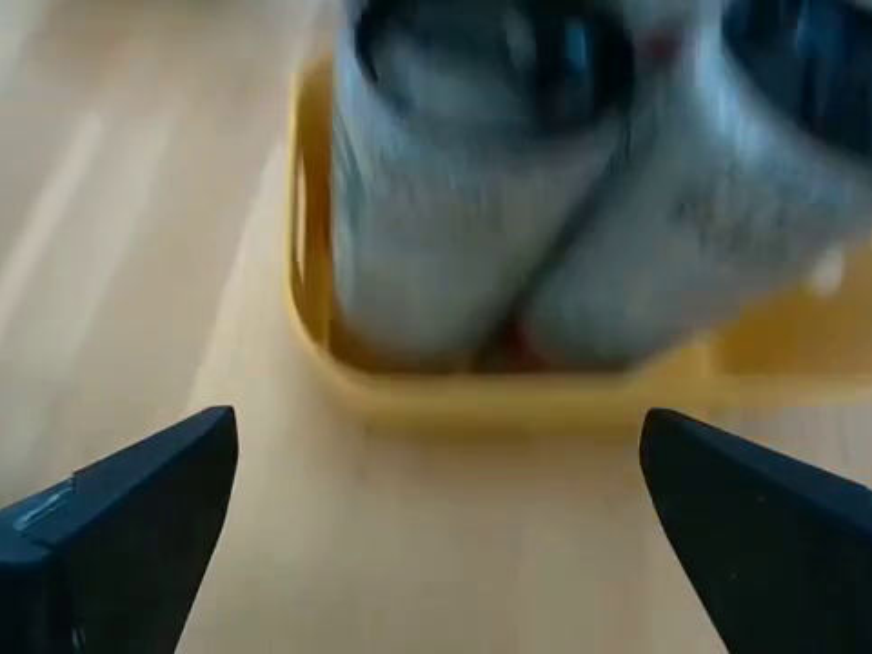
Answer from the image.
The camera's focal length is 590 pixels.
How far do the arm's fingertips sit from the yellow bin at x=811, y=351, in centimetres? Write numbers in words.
Twenty centimetres
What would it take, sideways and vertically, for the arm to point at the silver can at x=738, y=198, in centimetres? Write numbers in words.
Seven centimetres to the right, then four centimetres up
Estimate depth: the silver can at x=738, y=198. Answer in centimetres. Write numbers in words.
Twelve centimetres
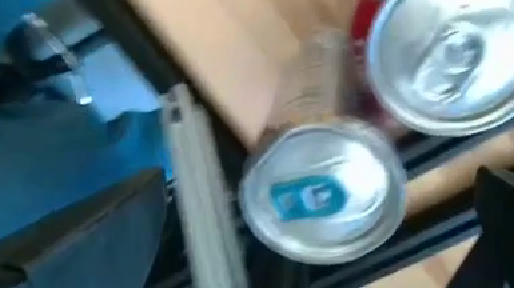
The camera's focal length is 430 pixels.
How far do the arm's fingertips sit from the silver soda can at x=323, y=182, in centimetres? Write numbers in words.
Three centimetres
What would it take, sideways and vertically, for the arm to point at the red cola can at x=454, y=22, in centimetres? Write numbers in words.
Four centimetres to the right, then four centimetres up
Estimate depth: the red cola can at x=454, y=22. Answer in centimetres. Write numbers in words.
Thirteen centimetres
